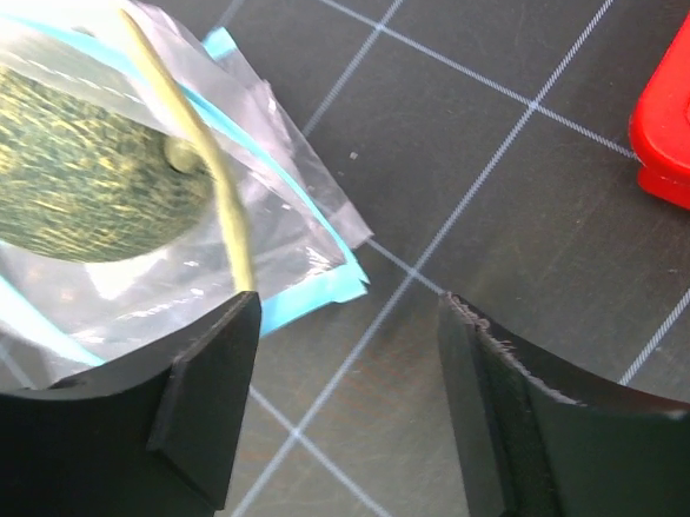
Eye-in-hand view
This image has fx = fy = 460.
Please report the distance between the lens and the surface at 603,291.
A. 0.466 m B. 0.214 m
B
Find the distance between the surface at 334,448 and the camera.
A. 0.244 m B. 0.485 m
A
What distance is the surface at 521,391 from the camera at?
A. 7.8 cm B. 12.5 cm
A
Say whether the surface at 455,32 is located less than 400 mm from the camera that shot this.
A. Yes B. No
A
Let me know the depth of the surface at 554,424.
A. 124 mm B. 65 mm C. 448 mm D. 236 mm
B
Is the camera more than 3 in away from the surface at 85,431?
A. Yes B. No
B
